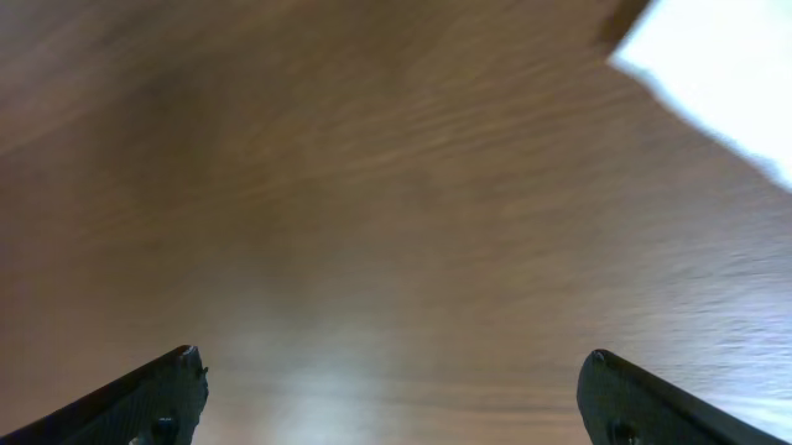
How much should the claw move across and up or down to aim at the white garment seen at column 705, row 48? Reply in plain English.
12.3 centimetres right and 6.8 centimetres up.
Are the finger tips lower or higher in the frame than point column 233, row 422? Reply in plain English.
The finger tips are higher in the frame.
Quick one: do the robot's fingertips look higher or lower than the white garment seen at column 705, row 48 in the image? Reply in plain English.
The robot's fingertips are lower in the image.
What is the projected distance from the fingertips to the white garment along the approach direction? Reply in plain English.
10.0 centimetres forward.
